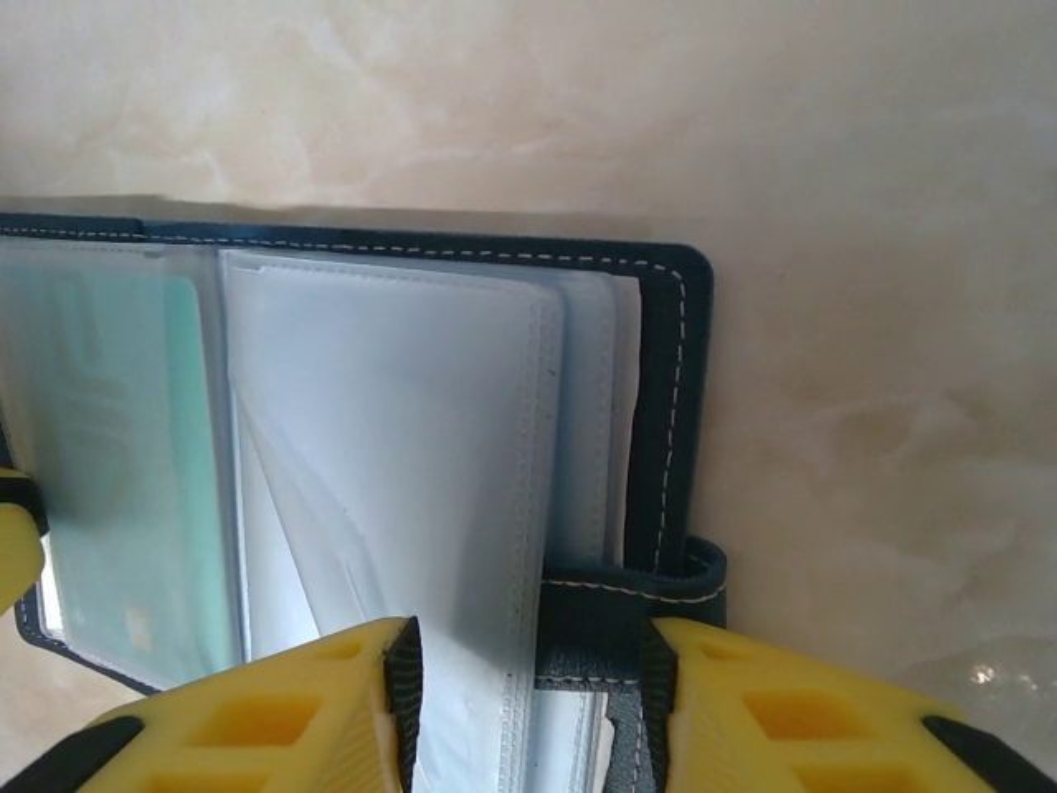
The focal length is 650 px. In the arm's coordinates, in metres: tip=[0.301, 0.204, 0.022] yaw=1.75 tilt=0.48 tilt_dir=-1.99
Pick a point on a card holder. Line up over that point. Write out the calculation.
Card holder: at (669, 380)
Going straight down, the gripper lands at: (538, 641)
Gap right in the picture: about 0.016 m
Gap up in the picture: about 0.039 m
Picture right, in the arm's axes = (cos(yaw), sin(yaw)) = (cos(1.75), sin(1.75)) = (-0.178, 0.984)
Picture up, in the arm's axes = (-sin(yaw), cos(yaw)) = (-0.984, -0.178)
Move = gap right * picture right + gap up * picture up = 0.016 * (-0.178, 0.984) + 0.039 * (-0.984, -0.178) = (-0.041, 0.009) m
Goal = tip + move = (0.301, 0.204) + (-0.041, 0.009) = (0.260, 0.213) m
Length of the move = sqrt((-0.041)^2 + 0.009^2) = 0.042 m
Lined up already (within 0.02 m)? 0.042 >= 0.02, so no
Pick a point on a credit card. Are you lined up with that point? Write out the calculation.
Credit card: at (116, 465)
Going straight down, the gripper lands at: (538, 641)
Gap right in the picture: about -0.092 m
Gap up in the picture: about 0.017 m
Picture right, in the arm's axes = (cos(yaw), sin(yaw)) = (cos(1.75), sin(1.75)) = (-0.178, 0.984)
Picture up, in the arm's axes = (-sin(yaw), cos(yaw)) = (-0.984, -0.178)
Move = gap right * picture right + gap up * picture up = -0.092 * (-0.178, 0.984) + 0.017 * (-0.984, -0.178) = (0.000, -0.094) m
Goal = tip + move = (0.301, 0.204) + (0.000, -0.094) = (0.301, 0.110) m
Length of the move = sqrt(0.000^2 + (-0.094)^2) = 0.094 m
Lined up (within 0.02 m)? 0.094 >= 0.02, so no
